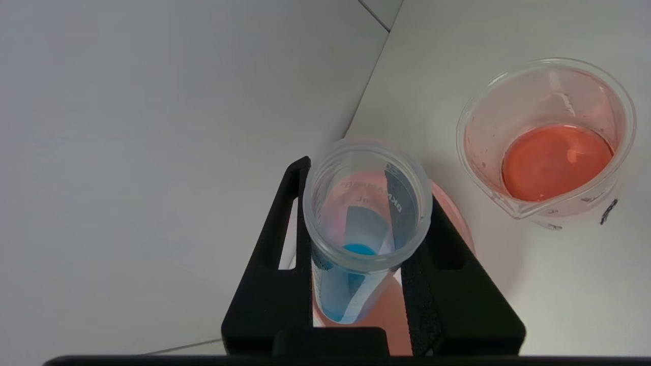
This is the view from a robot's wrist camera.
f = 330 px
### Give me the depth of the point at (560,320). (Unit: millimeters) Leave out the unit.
238

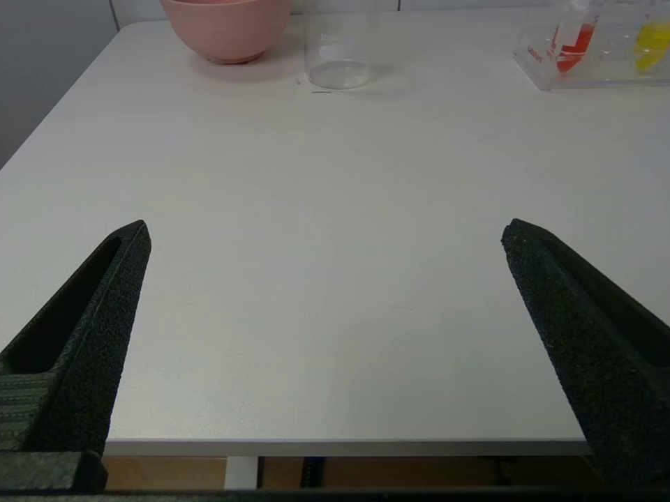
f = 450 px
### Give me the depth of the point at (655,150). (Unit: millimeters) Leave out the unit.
378

